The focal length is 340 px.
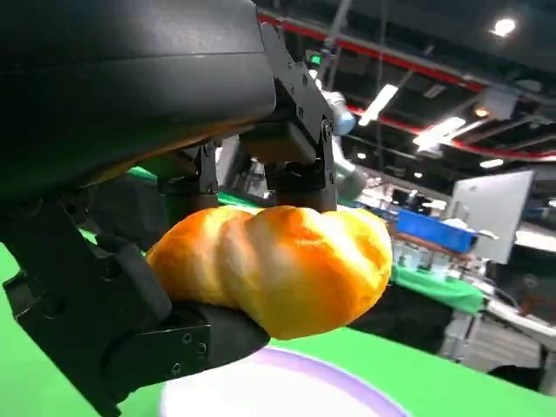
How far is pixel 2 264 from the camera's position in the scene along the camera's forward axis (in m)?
0.377

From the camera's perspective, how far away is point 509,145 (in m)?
5.220

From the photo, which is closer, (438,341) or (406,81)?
(438,341)

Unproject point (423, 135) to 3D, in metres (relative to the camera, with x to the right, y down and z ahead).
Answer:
(2.265, -1.194, 5.488)

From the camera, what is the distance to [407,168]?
5650 millimetres

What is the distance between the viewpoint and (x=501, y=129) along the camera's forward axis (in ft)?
15.364

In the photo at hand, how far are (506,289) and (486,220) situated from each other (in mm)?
275

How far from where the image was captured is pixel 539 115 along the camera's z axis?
3932 millimetres

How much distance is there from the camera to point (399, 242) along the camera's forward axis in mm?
1093

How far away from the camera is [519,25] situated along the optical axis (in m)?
2.984

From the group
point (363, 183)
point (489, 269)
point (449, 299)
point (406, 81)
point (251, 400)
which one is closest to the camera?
point (251, 400)

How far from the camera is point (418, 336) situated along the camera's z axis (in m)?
0.961

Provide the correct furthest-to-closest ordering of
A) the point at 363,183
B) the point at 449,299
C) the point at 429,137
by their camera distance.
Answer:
the point at 429,137, the point at 363,183, the point at 449,299

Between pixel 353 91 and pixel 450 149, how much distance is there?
185.8 centimetres

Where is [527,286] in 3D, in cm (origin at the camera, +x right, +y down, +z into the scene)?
(87.5, 27.4, 120.7)

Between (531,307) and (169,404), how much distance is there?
4.344 ft

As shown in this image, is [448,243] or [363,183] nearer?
[448,243]

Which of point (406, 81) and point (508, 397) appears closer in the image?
point (508, 397)

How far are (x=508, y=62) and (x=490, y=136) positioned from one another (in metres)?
1.637

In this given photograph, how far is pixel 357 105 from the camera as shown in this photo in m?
5.602

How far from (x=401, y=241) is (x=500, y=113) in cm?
366.2

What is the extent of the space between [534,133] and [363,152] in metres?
2.391

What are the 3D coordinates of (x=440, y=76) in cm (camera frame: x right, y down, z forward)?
(181.6, -154.4, 389.9)
